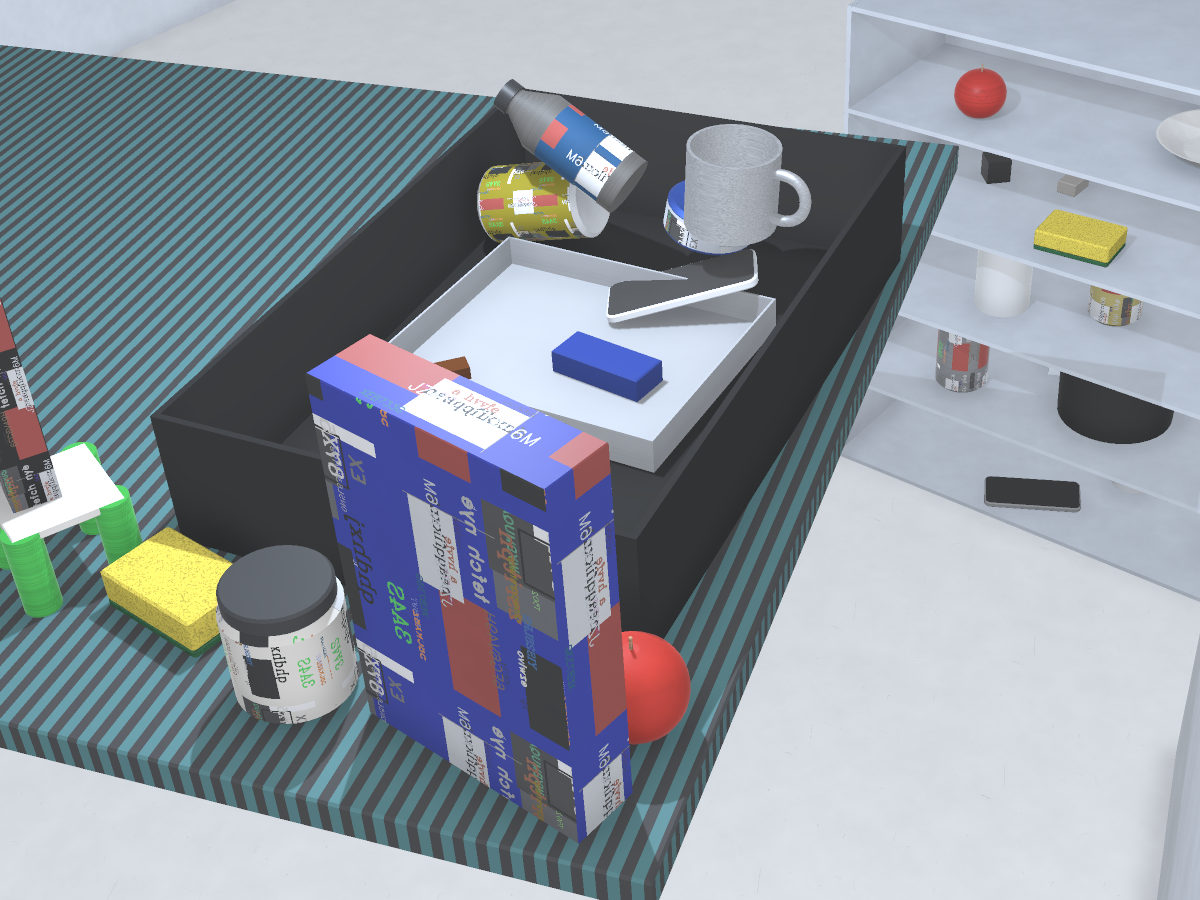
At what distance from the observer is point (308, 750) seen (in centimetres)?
117.8

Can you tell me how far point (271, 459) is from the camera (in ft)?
4.152

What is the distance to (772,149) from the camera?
1.528 metres

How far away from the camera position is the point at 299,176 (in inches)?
73.20

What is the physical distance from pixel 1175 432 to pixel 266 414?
5.077 ft

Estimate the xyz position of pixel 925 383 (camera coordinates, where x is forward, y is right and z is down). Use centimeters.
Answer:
(264.5, 49.7, -10.2)

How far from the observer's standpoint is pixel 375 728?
119.1cm

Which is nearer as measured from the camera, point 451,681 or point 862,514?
point 451,681

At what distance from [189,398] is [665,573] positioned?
0.398 meters

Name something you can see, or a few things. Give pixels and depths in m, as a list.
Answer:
- phone (683, 291): 1.557 m
- sponge (169, 589): 1.269 m

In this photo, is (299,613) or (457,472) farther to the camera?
(299,613)

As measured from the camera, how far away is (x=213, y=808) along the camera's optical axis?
7.360ft

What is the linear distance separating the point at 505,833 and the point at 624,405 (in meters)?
0.468

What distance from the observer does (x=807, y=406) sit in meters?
1.461

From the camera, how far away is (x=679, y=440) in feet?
4.686

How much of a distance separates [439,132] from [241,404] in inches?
24.67

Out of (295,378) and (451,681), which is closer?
(451,681)

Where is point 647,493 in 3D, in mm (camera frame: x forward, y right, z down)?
(1378, 38, 35)
